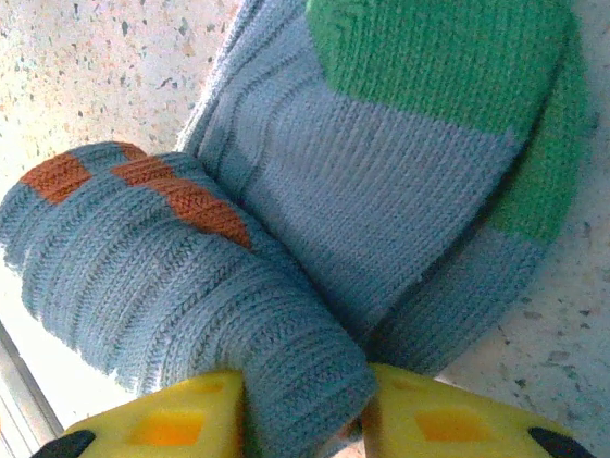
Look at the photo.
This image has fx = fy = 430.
The spot at <430, 100> is at a depth of 0.074 m.
Between the spot at <510, 299> and the spot at <116, 118>, the one that comes first in depth is the spot at <510, 299>.
The distance of the spot at <284, 349> from the spot at <572, 233> is about 0.057 m.
